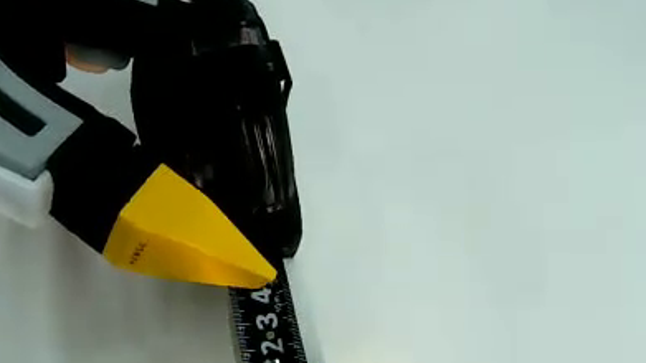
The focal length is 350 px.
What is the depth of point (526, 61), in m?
0.190
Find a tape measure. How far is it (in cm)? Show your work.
Pixel: (273, 358)
Opposite edges: (236, 341), (298, 330)
Size in the image = √((298 − 236)² + (341 − 330)²) = 63 px
Physical size ≈ 2.1 cm
Distance from the camera = focal length × physical size ÷ size in the image = 350 × 2.1 ÷ 63 = 11.7 cm
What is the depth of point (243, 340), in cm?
10.9
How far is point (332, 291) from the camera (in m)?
0.139
